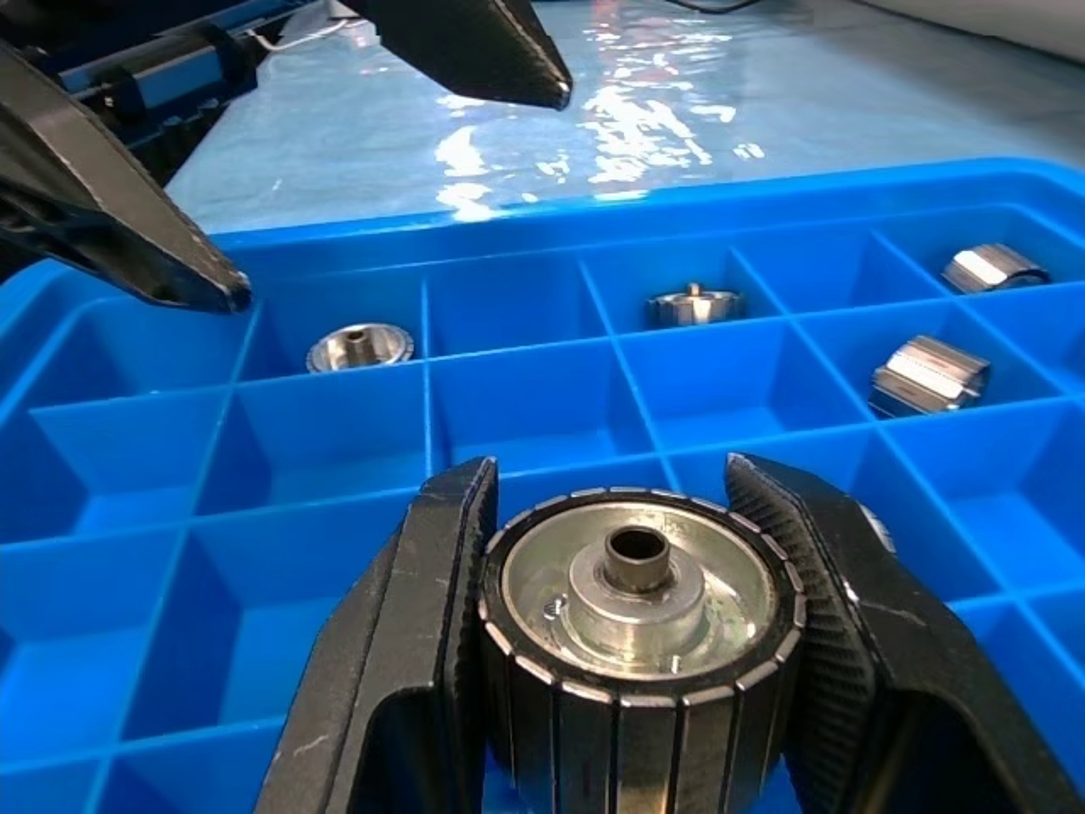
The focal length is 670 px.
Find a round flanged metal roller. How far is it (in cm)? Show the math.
Pixel: (641, 611)
Endpoints: (484, 651), (795, 651)
Size in pixels = 795 − 484 = 311 px
True size ≈ 3.0 cm
Depth = focal length × true size / size in pixels = 670 × 3.0 / 311 = 6.5 cm
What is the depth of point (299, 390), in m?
0.184
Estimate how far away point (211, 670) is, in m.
0.143
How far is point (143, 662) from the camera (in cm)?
12.2
